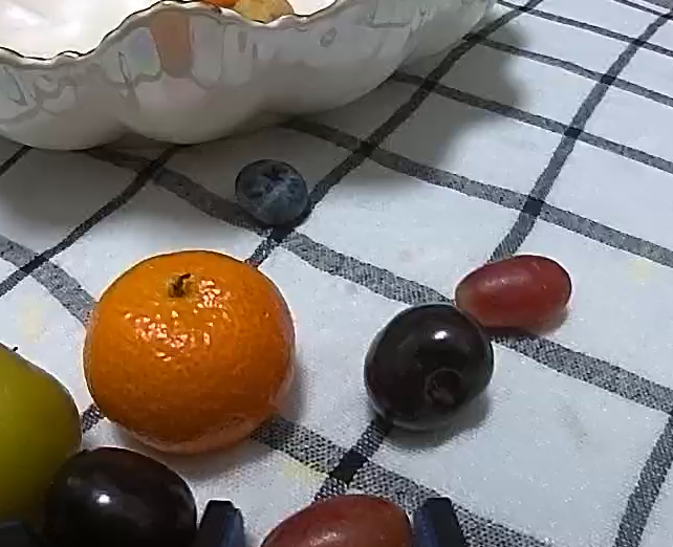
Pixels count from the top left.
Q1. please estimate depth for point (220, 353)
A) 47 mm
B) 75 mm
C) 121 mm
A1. C)

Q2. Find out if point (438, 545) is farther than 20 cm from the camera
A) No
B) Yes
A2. A)

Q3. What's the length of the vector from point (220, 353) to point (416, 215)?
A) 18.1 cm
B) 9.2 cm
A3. B)

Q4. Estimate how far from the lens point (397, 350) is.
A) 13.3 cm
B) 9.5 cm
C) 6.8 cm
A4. A)

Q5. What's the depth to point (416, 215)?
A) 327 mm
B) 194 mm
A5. B)

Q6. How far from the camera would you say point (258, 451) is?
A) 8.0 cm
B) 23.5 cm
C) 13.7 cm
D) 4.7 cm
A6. C)

